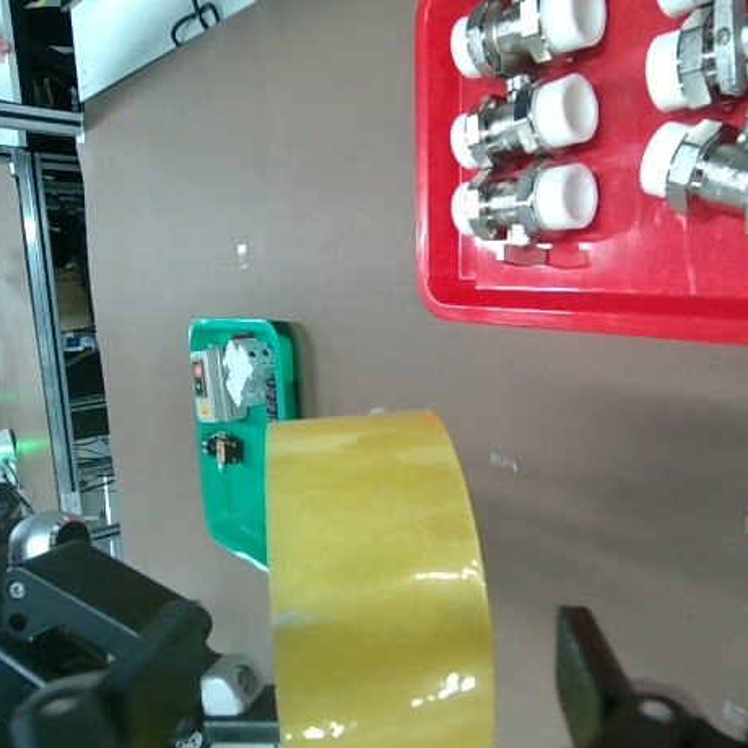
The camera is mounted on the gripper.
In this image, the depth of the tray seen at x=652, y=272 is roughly 399 millimeters.
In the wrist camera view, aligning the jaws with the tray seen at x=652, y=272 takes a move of 157 millimeters right and 108 millimeters up.
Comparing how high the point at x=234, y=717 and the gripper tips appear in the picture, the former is lower.
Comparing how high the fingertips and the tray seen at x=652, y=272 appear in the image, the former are lower.
